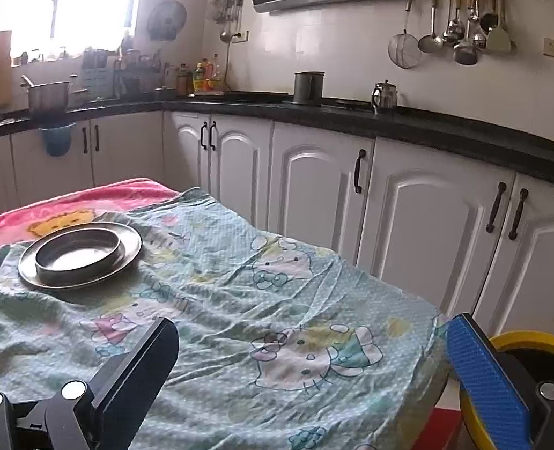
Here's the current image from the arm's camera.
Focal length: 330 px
Measured from the camera, the farther of the surface at (49, 98) and the surface at (29, 242) is the surface at (49, 98).
The surface at (280, 45) sits 168.3 cm from the camera.
With the surface at (525, 359) set to zero depth, the surface at (346, 145) sits at 56.8 cm.
The surface at (525, 359) lies at a distance from the surface at (29, 242) of about 79.7 cm.
The distance separating the surface at (394, 79) and the surface at (346, 145) is roughly 62.9 cm.
The distance between the lens and the surface at (516, 310) is 66.3 cm.
